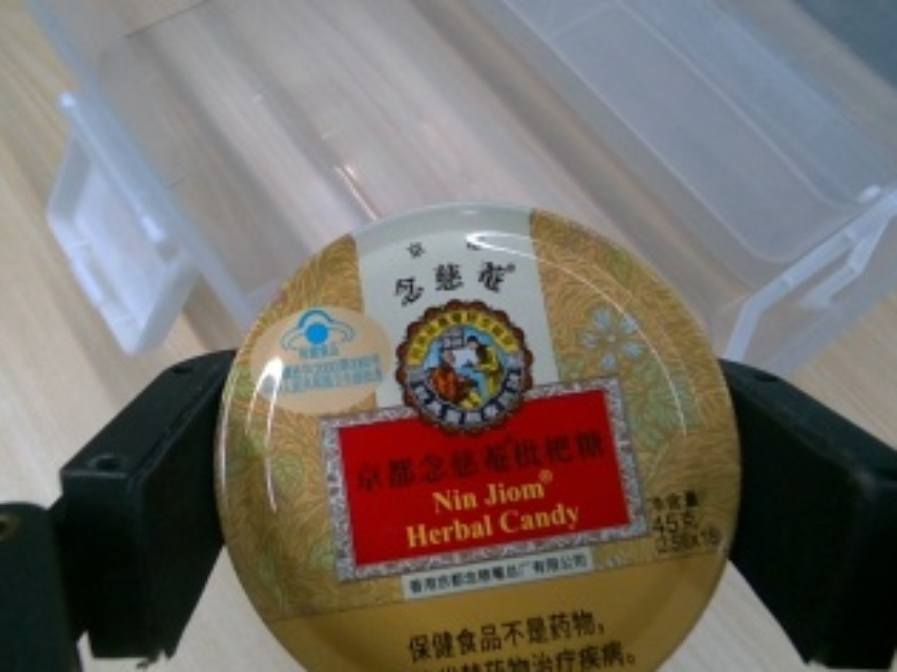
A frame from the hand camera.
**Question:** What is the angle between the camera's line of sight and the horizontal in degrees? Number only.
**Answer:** 68

